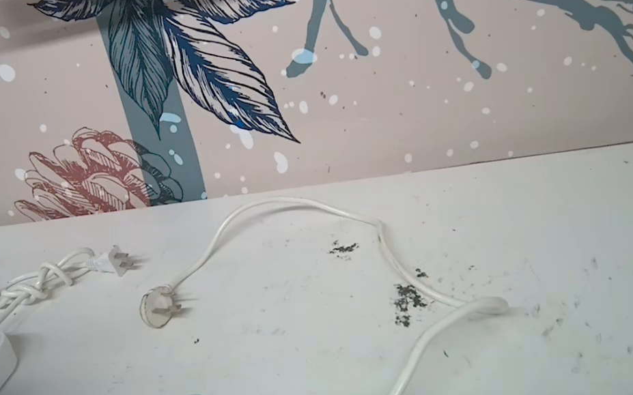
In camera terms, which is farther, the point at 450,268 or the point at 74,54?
the point at 74,54

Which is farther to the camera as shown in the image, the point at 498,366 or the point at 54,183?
the point at 54,183

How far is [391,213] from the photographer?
19.64 inches

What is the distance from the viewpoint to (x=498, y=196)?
0.498 m

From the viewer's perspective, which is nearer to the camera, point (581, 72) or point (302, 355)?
point (302, 355)

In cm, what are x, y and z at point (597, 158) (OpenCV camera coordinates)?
(29.4, -4.1, 53.0)

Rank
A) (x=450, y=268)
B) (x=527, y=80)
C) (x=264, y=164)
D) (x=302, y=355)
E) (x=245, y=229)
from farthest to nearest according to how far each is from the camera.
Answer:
1. (x=264, y=164)
2. (x=527, y=80)
3. (x=245, y=229)
4. (x=450, y=268)
5. (x=302, y=355)

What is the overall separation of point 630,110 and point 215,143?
1.620ft

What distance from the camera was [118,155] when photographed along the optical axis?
24.39 inches

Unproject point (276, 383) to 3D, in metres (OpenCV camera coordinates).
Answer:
(-0.031, 0.123, 0.334)

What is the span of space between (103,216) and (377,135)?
38.4cm

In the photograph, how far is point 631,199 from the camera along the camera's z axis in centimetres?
45.7

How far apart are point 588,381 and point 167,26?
0.521 meters

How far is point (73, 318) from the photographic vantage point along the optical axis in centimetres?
42.8

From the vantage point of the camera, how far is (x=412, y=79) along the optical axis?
0.565m

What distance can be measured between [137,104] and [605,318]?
0.536 metres

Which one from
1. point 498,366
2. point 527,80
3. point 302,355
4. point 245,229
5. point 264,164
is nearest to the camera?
point 498,366

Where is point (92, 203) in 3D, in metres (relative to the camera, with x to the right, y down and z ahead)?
(-0.336, 0.008, 0.650)

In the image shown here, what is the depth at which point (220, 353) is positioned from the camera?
1.200 ft

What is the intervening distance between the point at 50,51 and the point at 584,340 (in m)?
0.635

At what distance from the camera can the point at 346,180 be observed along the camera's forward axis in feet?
1.901

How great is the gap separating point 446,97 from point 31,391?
513 mm

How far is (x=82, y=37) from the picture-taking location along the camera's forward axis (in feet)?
1.815
